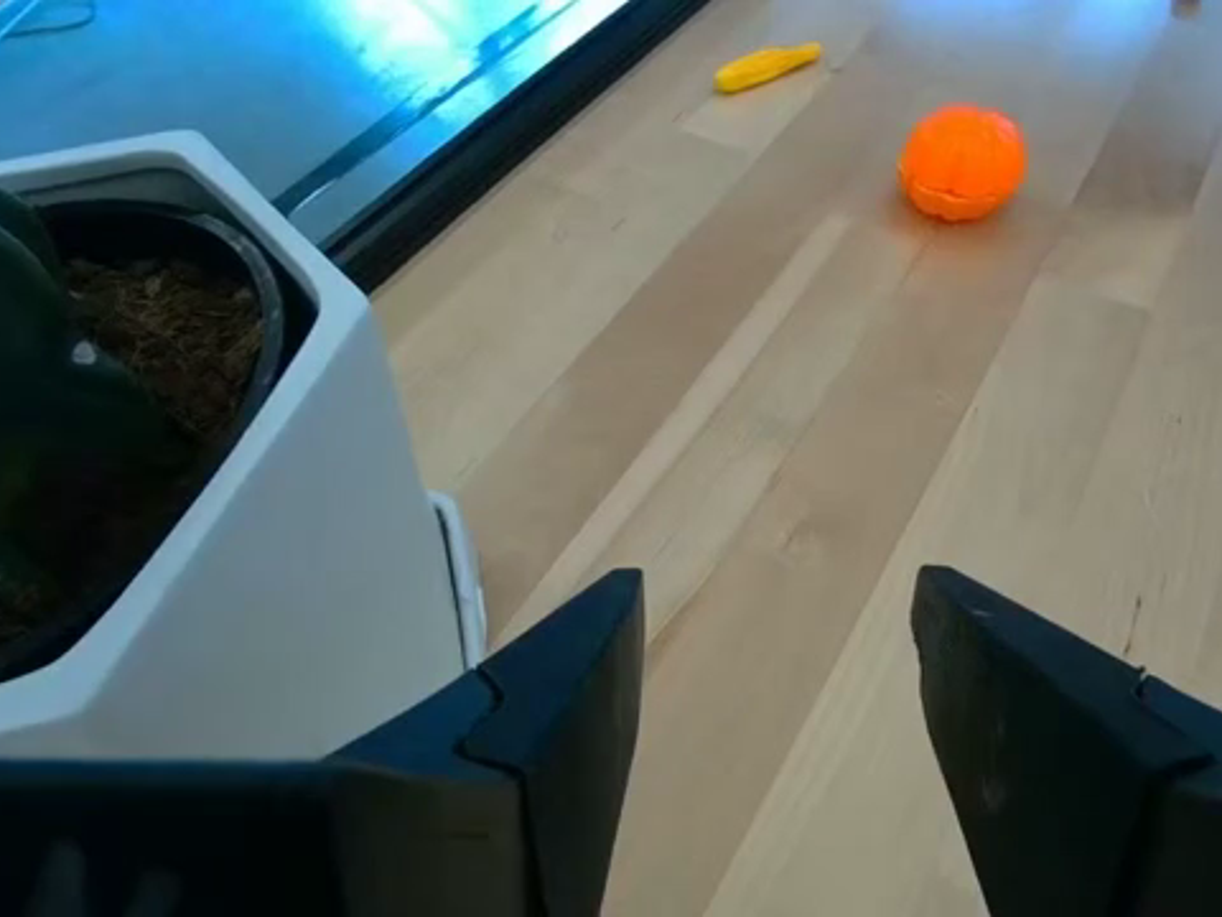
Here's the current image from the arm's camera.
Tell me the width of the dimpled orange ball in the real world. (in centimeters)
5.2

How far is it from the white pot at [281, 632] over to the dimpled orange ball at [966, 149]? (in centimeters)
32.0

